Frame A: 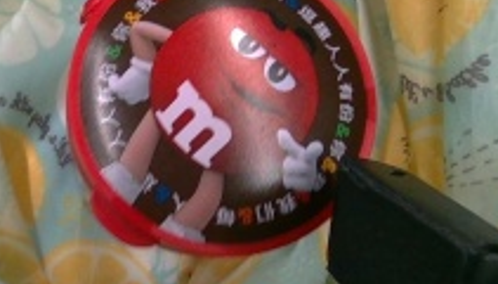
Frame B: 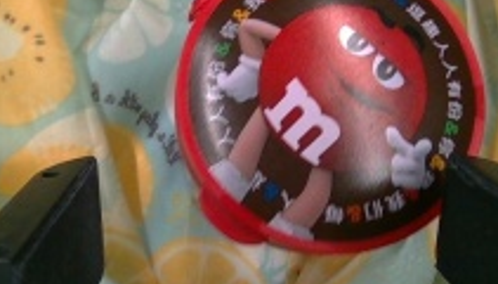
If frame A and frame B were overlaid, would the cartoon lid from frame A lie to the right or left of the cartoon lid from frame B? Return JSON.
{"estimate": "left"}
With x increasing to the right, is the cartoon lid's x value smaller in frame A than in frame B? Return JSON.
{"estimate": "yes"}
